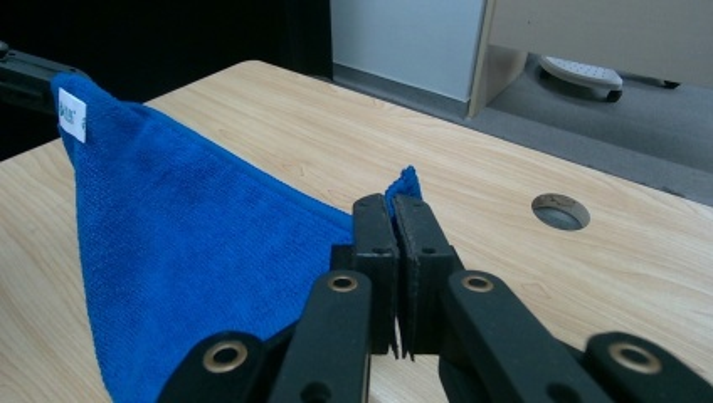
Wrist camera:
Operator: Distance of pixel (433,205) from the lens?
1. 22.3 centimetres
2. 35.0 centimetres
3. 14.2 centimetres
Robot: 2
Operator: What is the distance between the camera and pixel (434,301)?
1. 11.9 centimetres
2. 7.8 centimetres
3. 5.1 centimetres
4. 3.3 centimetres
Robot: 2
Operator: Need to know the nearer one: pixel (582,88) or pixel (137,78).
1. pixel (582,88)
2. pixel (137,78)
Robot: 2
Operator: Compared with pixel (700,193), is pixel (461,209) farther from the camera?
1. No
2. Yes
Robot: 1
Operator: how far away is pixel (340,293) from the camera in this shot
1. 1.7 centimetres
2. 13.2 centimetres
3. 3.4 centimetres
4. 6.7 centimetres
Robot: 4
